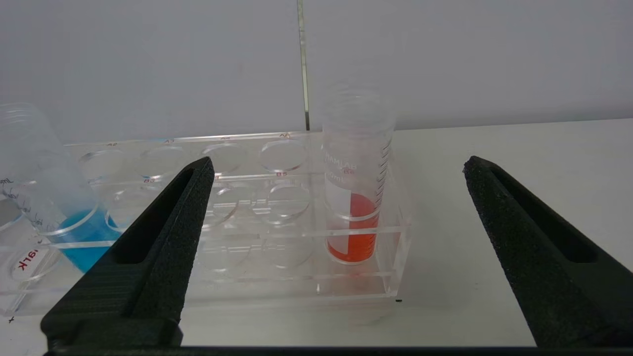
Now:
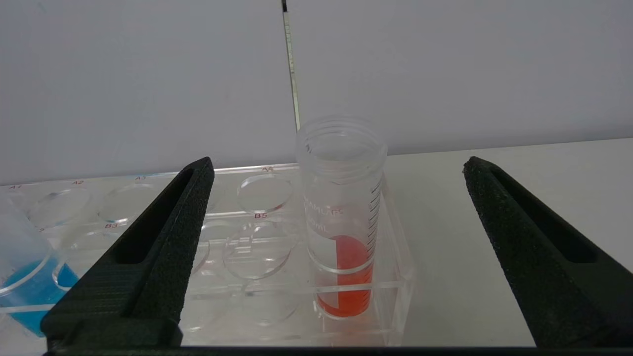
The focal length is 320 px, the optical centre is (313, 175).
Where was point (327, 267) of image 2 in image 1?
[341, 215]
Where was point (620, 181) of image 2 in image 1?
[598, 158]
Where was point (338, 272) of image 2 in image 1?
[350, 219]
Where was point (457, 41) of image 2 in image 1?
[457, 23]
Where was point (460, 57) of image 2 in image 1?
[460, 39]
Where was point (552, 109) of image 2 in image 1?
[542, 91]
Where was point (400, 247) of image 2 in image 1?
[398, 211]
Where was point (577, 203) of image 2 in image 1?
[557, 177]
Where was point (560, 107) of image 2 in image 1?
[549, 89]
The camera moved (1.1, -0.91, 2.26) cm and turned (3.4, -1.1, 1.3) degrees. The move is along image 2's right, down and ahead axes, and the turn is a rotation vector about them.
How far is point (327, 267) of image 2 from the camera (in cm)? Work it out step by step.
In image 1: (341, 215)
Lens distortion: small
With the camera's turn undone = (341, 215) rotated by (-3.4, 1.1, -1.3) degrees = (349, 234)
Disparity in y = 234 − 267 = -33 px
Pixels from centre = 234 − 175 = 59 px
Depth = (focal length × move down − pixels from centre × move ahead) ÷ disparity = (320 × (-0.91) − 59 × 2.26) ÷ (-33) = (-291.2 − 133.34) ÷ (-33) = -424.54 ÷ (-33) = 12.9 cm
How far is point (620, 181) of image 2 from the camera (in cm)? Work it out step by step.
In image 1: (598, 158)
Lens distortion: small
With the camera's turn undone = (598, 158) rotated by (-3.4, 1.1, -1.3) degrees = (608, 170)
Disparity in x = 608 − 620 = -12 px
Pixels from centre = 608 − 313 = 295 px
Depth = (focal length × move right − pixels from centre × move ahead) ÷ disparity = (320 × 1.1 − 295 × 2.26) ÷ (-12) = (352 − 666.7) ÷ (-12) = -314.7 ÷ (-12) = 26.2 cm
